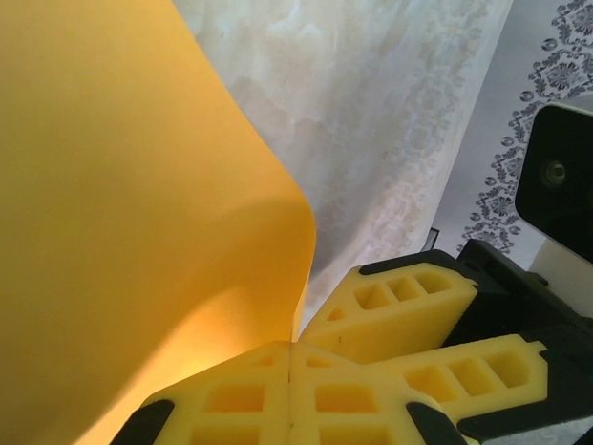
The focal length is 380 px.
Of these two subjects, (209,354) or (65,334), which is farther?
(209,354)

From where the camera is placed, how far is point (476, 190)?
0.559 metres

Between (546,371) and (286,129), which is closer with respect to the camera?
(546,371)

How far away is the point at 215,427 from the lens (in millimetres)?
57

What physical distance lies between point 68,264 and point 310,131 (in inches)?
3.18

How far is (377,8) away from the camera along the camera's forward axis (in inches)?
5.02

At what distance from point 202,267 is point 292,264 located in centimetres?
4.4

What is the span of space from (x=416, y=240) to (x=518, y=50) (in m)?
0.268

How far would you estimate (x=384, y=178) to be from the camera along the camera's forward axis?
216 mm

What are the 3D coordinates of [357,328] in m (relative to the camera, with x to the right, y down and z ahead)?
(0.016, 0.028, 0.099)

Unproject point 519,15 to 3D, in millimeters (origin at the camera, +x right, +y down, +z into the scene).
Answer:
(264, -244, 447)

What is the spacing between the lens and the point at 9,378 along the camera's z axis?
61 millimetres

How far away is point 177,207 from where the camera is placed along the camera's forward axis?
0.080 metres

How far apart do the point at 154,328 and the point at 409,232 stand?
0.314 m

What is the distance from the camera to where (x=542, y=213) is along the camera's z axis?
11.8 centimetres

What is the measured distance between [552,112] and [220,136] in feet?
0.301

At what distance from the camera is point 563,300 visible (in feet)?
0.363

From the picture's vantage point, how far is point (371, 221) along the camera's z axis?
0.753 feet

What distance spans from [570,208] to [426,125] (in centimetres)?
16.1

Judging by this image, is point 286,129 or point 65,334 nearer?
point 65,334

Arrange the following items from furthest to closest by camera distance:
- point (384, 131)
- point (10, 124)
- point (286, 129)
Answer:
point (384, 131), point (286, 129), point (10, 124)

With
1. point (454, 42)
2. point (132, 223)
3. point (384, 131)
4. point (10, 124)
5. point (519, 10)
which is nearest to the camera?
point (10, 124)

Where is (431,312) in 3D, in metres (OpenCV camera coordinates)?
(0.037, 0.025, 0.103)
